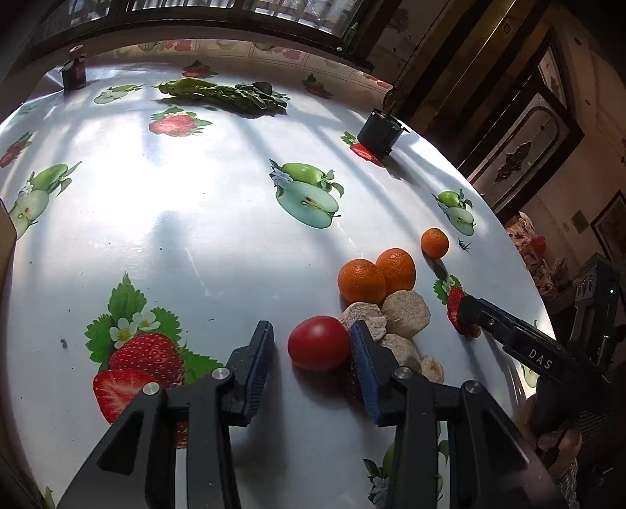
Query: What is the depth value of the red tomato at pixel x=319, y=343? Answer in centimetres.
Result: Roughly 11.0 cm from the viewpoint.
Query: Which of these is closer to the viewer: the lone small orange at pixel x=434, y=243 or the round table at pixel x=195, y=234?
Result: The round table, it seems.
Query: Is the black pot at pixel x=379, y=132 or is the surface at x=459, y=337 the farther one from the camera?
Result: I'd go with the black pot at pixel x=379, y=132.
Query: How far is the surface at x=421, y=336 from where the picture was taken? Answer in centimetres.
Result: It's about 16.9 cm away.
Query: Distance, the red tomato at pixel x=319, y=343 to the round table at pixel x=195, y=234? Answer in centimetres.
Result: My estimate is 10.3 cm.
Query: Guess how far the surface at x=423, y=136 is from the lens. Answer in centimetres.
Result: I'd estimate 108.5 cm.
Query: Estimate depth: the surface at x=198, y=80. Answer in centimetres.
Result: Close to 23.2 cm.
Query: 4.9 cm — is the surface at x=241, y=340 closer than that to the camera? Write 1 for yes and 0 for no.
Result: 0
